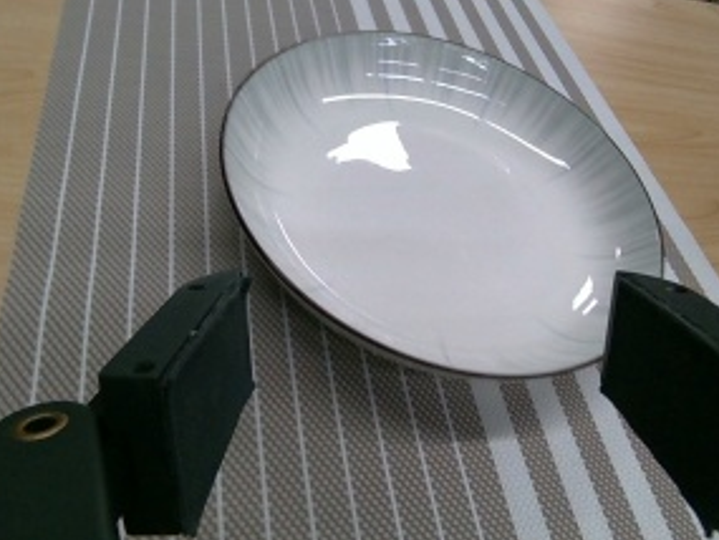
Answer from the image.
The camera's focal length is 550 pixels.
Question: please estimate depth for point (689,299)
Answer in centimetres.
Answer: 8.4 cm

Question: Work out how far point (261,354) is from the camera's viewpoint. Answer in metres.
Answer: 0.185 m

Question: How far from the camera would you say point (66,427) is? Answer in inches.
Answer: 2.5 in

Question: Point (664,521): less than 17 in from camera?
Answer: yes

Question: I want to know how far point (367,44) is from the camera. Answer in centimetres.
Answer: 25.6 cm

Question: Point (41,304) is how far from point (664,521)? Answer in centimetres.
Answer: 22.0 cm

